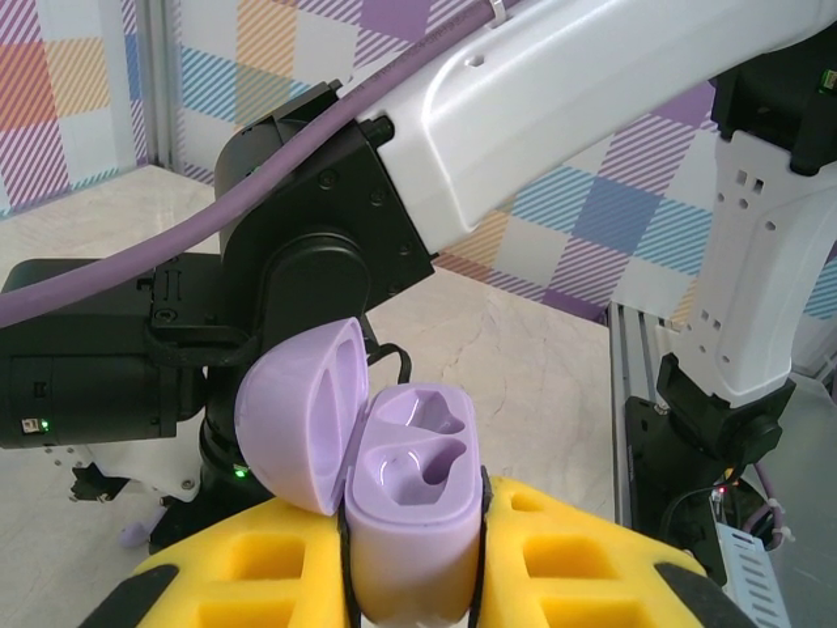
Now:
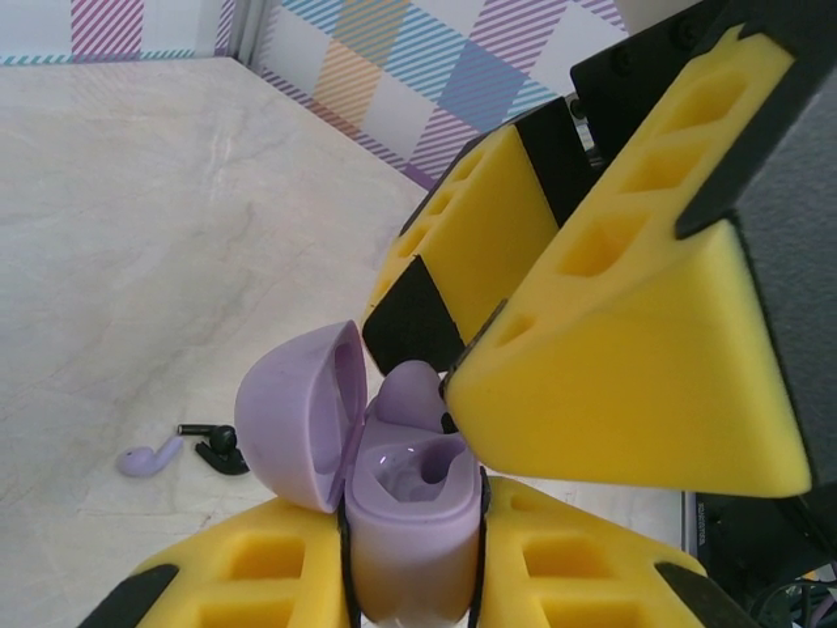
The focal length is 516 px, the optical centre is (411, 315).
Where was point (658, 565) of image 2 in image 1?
on the gripper
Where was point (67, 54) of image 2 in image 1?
[7, 207]
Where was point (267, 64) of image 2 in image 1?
[186, 159]
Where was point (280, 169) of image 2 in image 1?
hidden
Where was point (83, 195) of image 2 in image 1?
hidden
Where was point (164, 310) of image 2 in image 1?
hidden
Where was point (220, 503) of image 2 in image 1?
hidden
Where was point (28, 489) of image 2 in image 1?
[49, 578]
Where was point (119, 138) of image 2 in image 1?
hidden
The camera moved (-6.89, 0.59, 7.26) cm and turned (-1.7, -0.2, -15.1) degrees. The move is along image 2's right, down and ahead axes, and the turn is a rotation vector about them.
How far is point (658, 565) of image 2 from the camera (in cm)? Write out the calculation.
Same point in image 1: it moves with the camera, so can't triangulate
Depth by eye ≈ 6.1 cm
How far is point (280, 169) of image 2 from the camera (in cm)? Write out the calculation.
Same point in image 1: hidden, so can't triangulate
Depth by eye ≈ 53.7 cm
